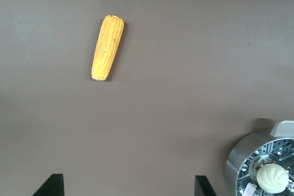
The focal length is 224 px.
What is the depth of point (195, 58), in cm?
57.1
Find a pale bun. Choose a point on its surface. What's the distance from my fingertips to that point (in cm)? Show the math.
Where the fingertips would meet: pixel (131, 180), depth ≈ 16.4 cm
Pale bun: pixel (272, 178), depth ≈ 57.8 cm
Forward = object depth - fingertip depth = 57.8 - 16.4 = 41.4 cm
Right of the fingertips ≈ 34.1 cm
Down from the fingertips ≈ 14.5 cm
Straight-line distance = √(forward² + right² + down²) = √(41.4² + 34.1² + 14.5²) = 55.6 cm
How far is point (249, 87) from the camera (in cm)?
58.6
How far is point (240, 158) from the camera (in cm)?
56.4
